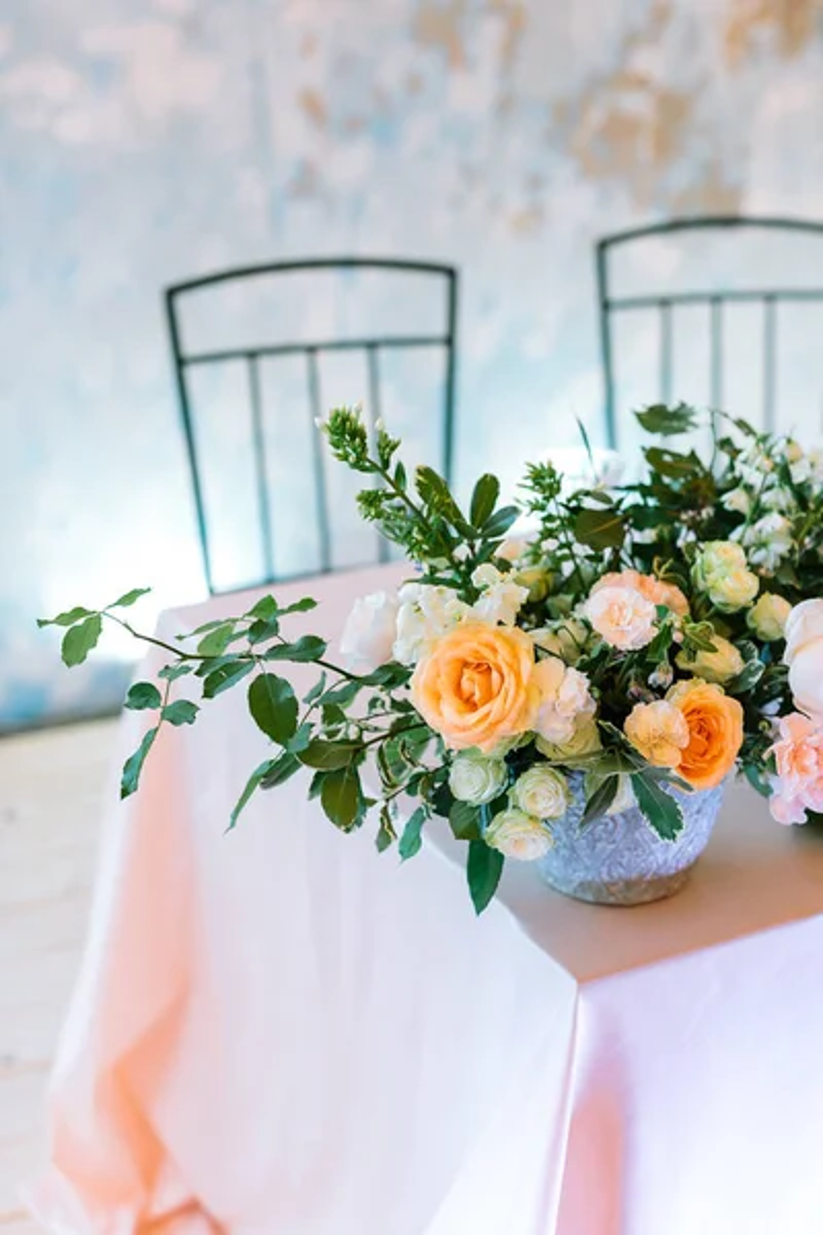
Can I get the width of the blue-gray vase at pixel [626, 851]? 12.3 cm
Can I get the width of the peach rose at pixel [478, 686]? 8.3 cm
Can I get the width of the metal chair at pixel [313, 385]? 45.2 cm
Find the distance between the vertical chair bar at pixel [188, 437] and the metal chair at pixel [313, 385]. 22.6 cm
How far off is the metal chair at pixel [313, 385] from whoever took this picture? 258.4 cm
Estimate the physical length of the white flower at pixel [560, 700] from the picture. 5.5 cm
